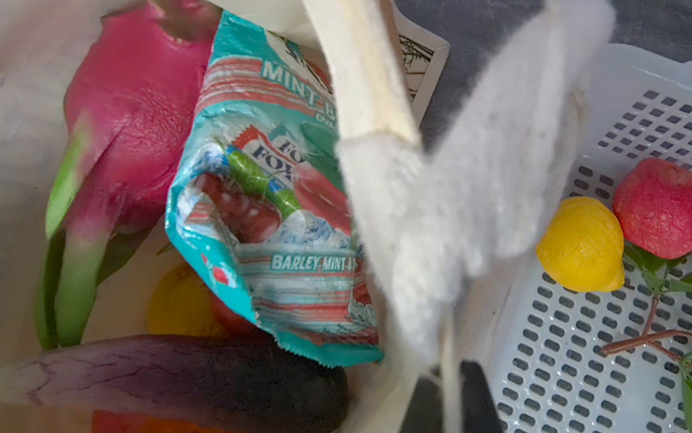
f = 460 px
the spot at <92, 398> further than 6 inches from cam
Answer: Yes.
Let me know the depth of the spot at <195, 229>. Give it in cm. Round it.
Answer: Roughly 18 centimetres from the viewpoint.
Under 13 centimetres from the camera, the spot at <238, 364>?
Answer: No.
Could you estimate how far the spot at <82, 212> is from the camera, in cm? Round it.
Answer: 24 centimetres from the camera.
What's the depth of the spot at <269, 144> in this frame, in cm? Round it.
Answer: I'd estimate 18 centimetres.
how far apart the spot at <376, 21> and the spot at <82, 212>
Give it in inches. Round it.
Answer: The distance is about 8 inches.
